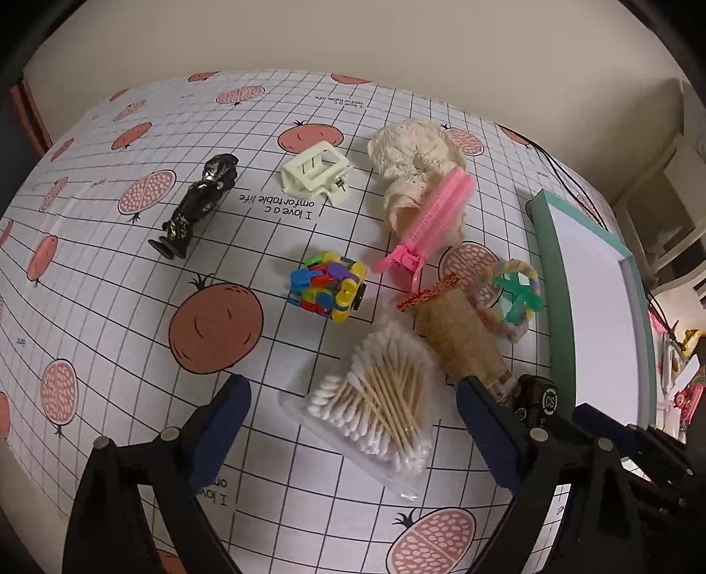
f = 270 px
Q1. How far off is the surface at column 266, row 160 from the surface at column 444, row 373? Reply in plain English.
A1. The direct distance between the surface at column 444, row 373 and the surface at column 266, row 160 works out to 246 mm.

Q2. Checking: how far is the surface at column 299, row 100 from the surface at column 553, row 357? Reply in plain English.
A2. The 3D distance between the surface at column 299, row 100 and the surface at column 553, row 357 comes to 420 mm.

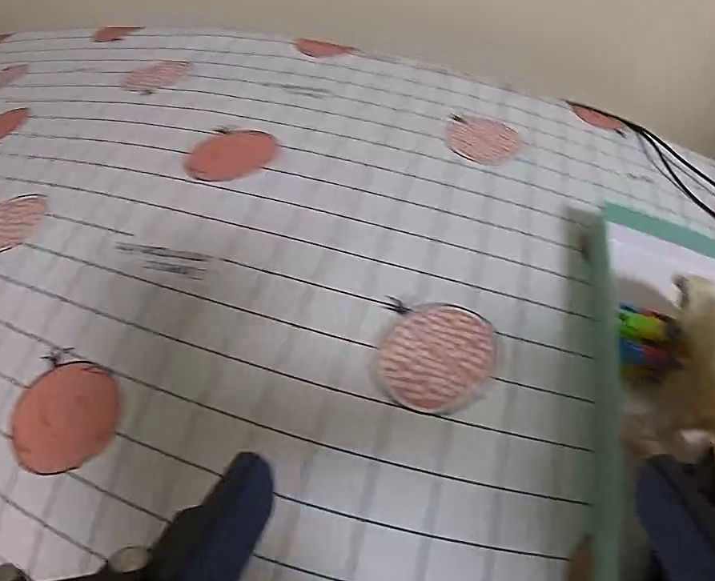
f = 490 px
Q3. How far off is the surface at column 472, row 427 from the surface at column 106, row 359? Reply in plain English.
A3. The direct distance between the surface at column 106, row 359 and the surface at column 472, row 427 works out to 195 mm.

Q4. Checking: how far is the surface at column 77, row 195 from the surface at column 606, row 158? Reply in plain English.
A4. The 3D distance between the surface at column 77, row 195 and the surface at column 606, row 158 comes to 440 mm.

